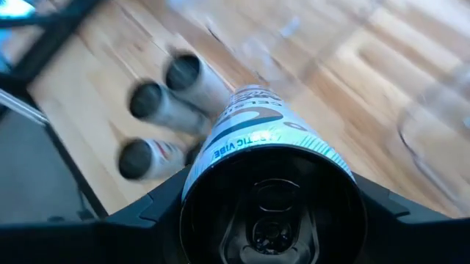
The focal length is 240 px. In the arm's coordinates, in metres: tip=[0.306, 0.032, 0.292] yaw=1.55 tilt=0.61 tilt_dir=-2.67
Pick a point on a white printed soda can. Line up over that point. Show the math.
White printed soda can: at (273, 210)
Where the gripper would land: (262, 172)
Error right in the picture ~ 0.011 m
Error up in the picture ~ -0.012 m
Picture right, in the arm's axes = (cos(yaw), sin(yaw)) = (cos(1.55), sin(1.55)) = (0.021, 1.000)
Picture up, in the arm's axes = (-sin(yaw), cos(yaw)) = (-1.000, 0.021)
Move = error right * picture right + error up * picture up = 0.011 * (0.021, 1.000) + (-0.012) * (-1.000, 0.021) = (0.012, 0.011) m
New position = tip + move = (0.306, 0.032) + (0.012, 0.011) = (0.318, 0.043) m
Length of the move = sqrt(0.012**2 + 0.011**2) = 0.016 m
Already lined up (within 0.02 m)? 0.016 < 0.02, so yes
